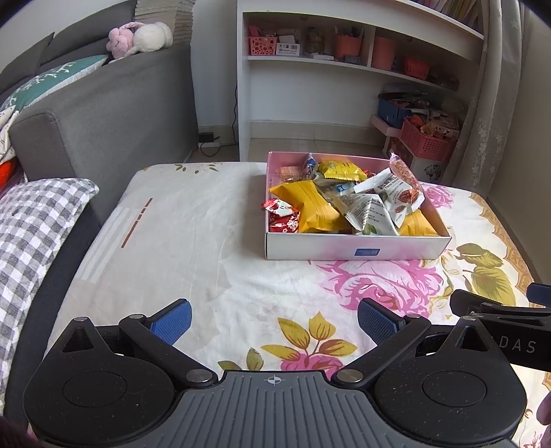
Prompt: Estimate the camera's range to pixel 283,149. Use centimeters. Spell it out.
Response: one hundred eighteen centimetres

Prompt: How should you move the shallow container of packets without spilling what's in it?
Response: Grip it firmly by its sides and keep it level as you lift and carry it.

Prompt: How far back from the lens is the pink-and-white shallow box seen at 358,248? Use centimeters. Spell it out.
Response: thirty centimetres

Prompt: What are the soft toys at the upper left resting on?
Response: They are resting on the grey sofa.

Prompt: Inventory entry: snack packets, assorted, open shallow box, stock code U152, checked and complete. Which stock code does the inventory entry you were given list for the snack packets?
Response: Stock code U152

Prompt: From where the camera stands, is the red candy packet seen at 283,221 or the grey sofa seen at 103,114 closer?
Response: the red candy packet

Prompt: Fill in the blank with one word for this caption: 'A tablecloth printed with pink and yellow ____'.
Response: Flowers

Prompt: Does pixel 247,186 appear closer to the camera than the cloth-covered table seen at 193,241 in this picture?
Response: no

